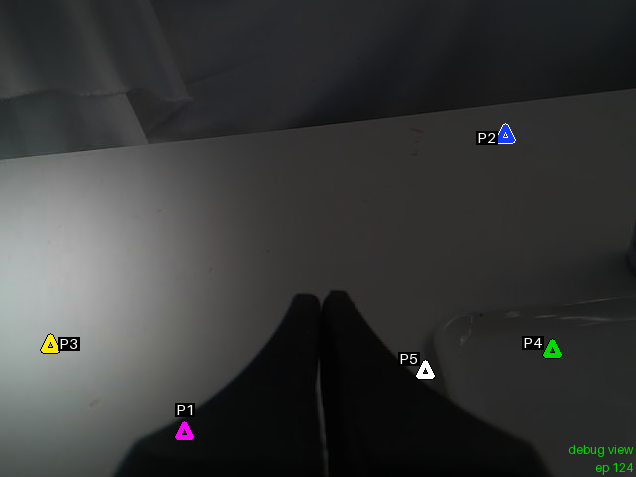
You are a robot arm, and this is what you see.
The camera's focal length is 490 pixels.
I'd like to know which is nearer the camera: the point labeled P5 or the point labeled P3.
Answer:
The point labeled P5
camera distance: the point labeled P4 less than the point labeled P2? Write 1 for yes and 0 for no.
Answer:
1
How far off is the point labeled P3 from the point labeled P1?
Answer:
About 39.1 centimetres
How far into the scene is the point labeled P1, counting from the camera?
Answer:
About 6.5 centimetres
